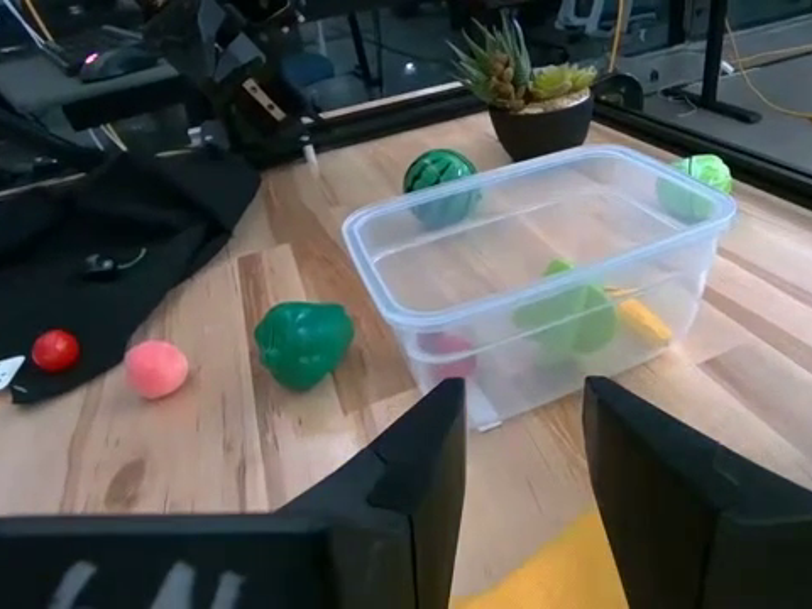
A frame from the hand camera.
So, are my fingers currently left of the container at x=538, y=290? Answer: Yes.
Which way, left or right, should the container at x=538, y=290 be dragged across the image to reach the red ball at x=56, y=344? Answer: left
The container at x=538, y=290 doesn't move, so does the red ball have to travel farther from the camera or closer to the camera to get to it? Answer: closer
